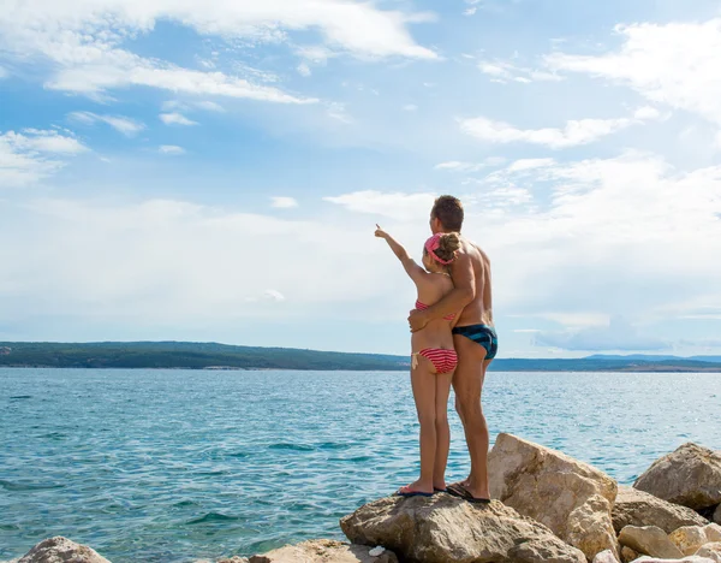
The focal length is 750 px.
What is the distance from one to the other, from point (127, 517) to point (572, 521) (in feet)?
27.3

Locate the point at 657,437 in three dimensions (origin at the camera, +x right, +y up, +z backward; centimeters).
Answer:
(1209, -633, -3052)

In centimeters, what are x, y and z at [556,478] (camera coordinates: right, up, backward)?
(239, -239, -912)

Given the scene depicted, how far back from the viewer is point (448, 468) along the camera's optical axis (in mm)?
18266

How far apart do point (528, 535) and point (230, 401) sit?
51645 millimetres

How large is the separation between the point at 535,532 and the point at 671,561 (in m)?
1.30

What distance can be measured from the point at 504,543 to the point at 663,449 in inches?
819

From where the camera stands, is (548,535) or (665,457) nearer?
(548,535)

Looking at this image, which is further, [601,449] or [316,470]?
[601,449]

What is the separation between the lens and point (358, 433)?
97.1ft

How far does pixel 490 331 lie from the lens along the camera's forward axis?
7.32 m

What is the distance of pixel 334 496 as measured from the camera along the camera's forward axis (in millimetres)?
15266

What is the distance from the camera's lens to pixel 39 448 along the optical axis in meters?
24.1

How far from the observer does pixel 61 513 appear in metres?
13.8

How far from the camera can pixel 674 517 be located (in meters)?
9.40

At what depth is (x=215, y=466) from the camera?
1978 cm

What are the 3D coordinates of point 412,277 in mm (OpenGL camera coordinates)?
(497, 40, -7129)

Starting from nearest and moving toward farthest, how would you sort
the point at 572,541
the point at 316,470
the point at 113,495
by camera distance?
the point at 572,541 < the point at 113,495 < the point at 316,470

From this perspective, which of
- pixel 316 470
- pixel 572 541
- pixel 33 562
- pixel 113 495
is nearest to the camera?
pixel 33 562

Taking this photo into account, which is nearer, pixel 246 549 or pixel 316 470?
pixel 246 549

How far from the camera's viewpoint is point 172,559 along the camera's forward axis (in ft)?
36.1

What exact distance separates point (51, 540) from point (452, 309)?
4.05 meters

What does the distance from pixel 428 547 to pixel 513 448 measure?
2.98m
